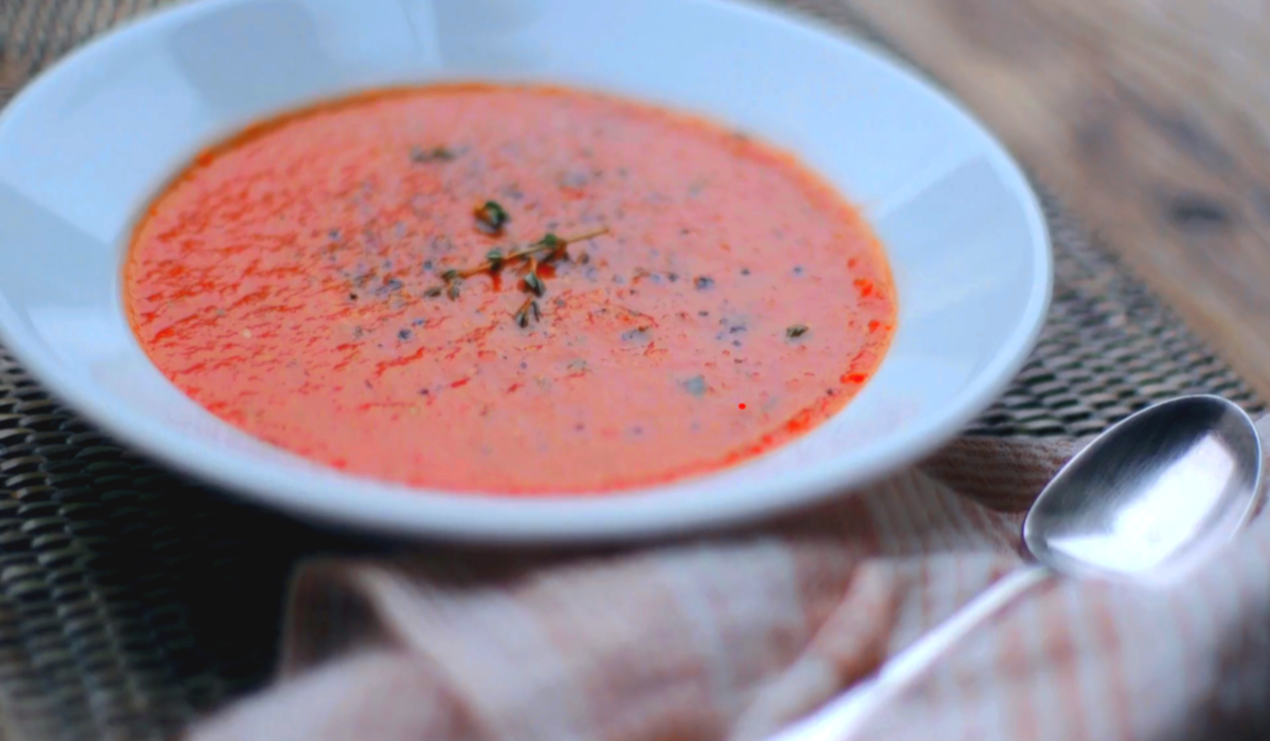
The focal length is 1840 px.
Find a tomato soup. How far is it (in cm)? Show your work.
Position in the image: (506, 288)
Edge pixels: (125, 276), (893, 308)
Size in the image = √((893 - 125)² + (308 - 276)²) = 769 px
Real size ≈ 17.3 cm
Depth = focal length × real size / size in the image = 1840 × 17.3 / 769 = 41.4 cm
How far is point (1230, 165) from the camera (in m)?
0.536
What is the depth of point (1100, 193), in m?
0.520
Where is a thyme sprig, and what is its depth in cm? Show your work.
Position in the image: (516, 259)
Edge pixels: (425, 295), (607, 232)
Size in the image = √((607 - 425)² + (295 - 232)²) = 193 px
Real size ≈ 4.4 cm
Depth = focal length × real size / size in the image = 1840 × 4.4 / 193 = 41.9 cm
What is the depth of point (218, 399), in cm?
38.0
